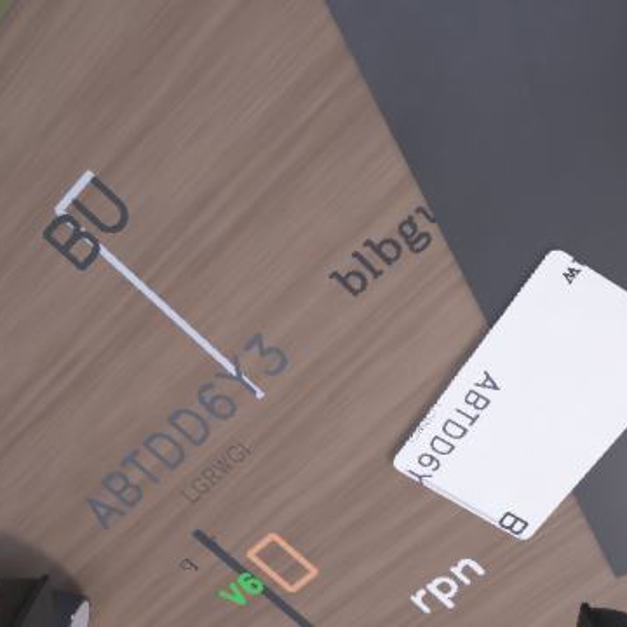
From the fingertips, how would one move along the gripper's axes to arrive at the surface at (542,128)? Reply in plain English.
It needs 5.9 centimetres to the right, 5.8 centimetres up and 11.8 centimetres forward.
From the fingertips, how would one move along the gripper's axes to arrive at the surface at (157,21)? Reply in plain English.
It needs 4.6 centimetres to the left, 8.5 centimetres up and 12.2 centimetres forward.
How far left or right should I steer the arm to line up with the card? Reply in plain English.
6.8 centimetres to the right, more or less.
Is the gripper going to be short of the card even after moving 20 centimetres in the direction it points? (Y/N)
N
